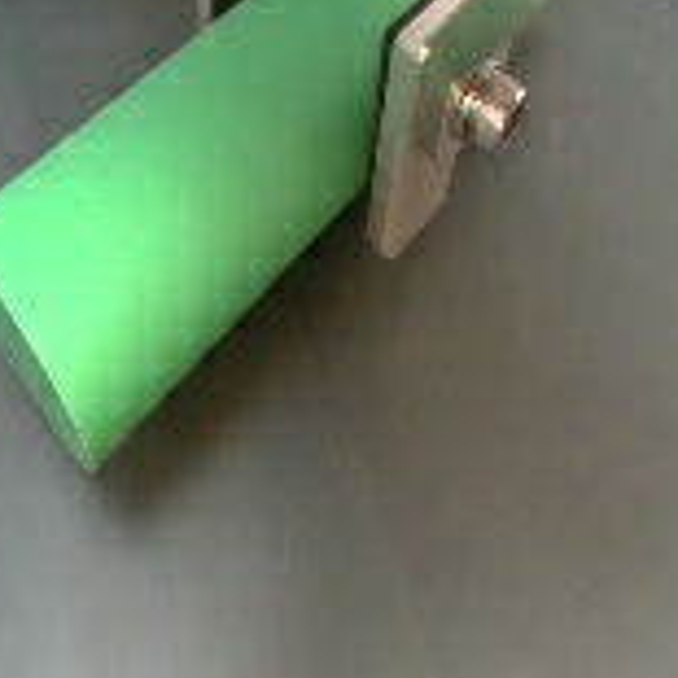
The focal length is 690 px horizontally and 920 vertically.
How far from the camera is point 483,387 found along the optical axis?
5.70 inches

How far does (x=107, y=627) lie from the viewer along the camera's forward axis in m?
0.118

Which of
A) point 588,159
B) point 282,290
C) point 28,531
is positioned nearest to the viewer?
point 28,531

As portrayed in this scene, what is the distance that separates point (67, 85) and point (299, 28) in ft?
0.238

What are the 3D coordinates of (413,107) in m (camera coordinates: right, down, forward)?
(0.012, -0.029, 0.115)

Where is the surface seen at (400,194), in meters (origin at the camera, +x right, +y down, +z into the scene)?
(0.011, -0.020, 0.129)

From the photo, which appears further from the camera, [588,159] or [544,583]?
[588,159]

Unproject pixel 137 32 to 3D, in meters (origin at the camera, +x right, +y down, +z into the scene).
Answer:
(-0.055, -0.063, 0.178)

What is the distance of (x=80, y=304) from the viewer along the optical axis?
103 millimetres

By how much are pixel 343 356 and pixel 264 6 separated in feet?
0.184

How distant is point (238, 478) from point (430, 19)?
0.072 metres

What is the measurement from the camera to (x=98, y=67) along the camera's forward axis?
0.172 m

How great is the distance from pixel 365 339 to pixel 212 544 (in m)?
0.045

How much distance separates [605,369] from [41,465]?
4.53 inches

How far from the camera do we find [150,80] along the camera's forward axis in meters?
0.124

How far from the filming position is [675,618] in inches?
5.10

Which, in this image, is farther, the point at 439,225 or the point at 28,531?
the point at 439,225

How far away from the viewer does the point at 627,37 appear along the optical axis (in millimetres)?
195

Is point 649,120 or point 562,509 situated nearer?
point 562,509

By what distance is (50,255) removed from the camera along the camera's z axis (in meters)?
0.102

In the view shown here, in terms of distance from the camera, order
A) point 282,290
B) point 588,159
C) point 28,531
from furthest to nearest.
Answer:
point 588,159
point 282,290
point 28,531

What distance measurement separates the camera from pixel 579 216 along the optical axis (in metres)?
0.166

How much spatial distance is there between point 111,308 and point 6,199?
0.024m
